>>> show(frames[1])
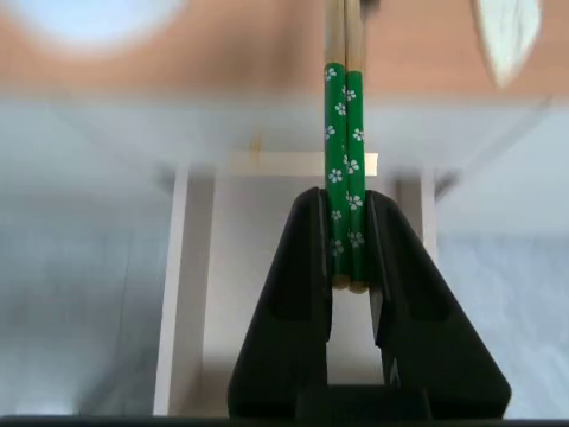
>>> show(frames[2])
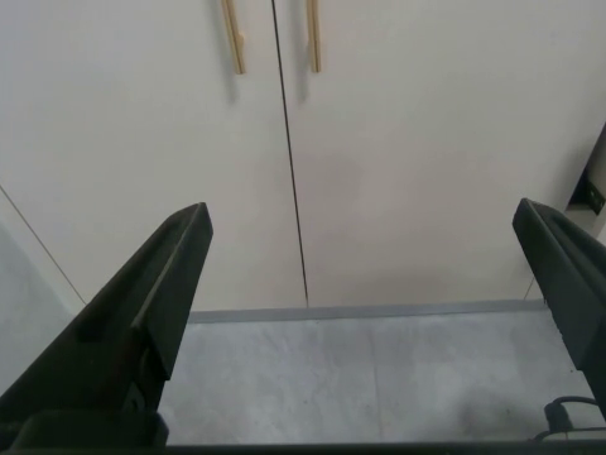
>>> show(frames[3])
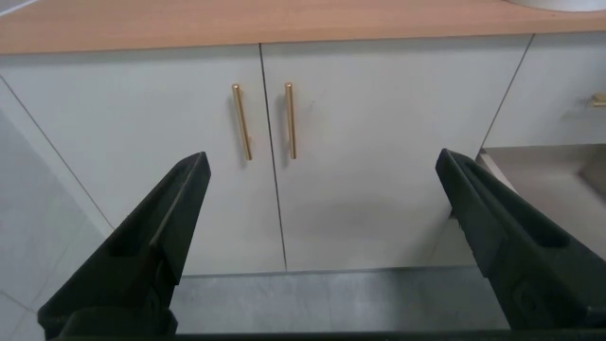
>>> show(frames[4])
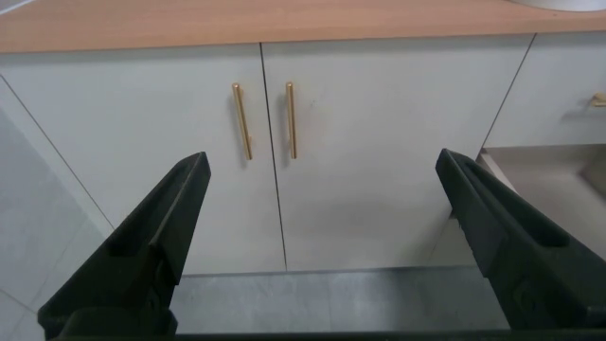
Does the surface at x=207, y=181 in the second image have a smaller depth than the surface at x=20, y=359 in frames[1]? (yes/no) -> yes
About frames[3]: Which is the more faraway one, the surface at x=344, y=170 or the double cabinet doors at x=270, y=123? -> the surface at x=344, y=170
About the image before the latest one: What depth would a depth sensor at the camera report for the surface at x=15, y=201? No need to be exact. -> around 48 cm
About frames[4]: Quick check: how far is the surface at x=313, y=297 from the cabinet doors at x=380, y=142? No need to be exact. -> around 54 cm
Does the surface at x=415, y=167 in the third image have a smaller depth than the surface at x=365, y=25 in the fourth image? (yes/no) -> no
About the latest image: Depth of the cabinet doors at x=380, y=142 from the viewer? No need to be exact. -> around 51 cm
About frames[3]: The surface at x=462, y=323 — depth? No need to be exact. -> around 79 cm
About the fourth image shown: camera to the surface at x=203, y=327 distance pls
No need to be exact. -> around 82 cm
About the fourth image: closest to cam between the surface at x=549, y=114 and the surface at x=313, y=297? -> the surface at x=549, y=114
